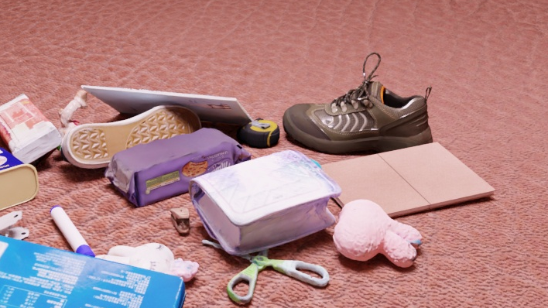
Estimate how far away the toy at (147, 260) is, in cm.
82.7
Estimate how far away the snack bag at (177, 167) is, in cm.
103.9
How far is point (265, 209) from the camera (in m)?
0.861
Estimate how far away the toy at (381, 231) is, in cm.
86.1
